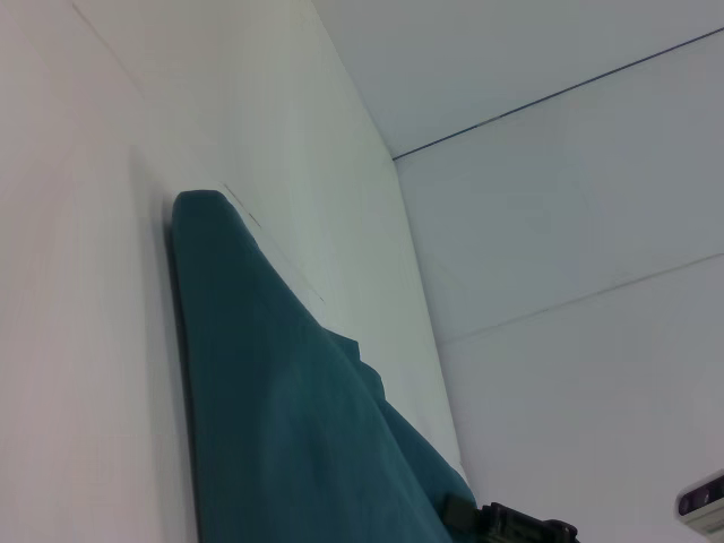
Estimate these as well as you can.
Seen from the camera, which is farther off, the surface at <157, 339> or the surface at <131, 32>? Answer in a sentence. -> Between the surface at <157, 339> and the surface at <131, 32>, the object deeper in the scene is the surface at <131, 32>.
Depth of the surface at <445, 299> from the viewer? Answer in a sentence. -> Relative to the camera, the surface at <445, 299> sits at a depth of 106 cm.
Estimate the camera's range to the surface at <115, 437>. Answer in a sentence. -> The range from the camera to the surface at <115, 437> is 26 cm.
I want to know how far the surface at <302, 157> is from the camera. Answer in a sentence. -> The distance from the camera to the surface at <302, 157> is 65 cm.
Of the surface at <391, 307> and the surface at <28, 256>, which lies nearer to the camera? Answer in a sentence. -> Of the surface at <391, 307> and the surface at <28, 256>, the shallower in depth is the surface at <28, 256>.
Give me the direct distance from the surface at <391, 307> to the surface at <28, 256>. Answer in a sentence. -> The surface at <391, 307> and the surface at <28, 256> are 59 cm apart.
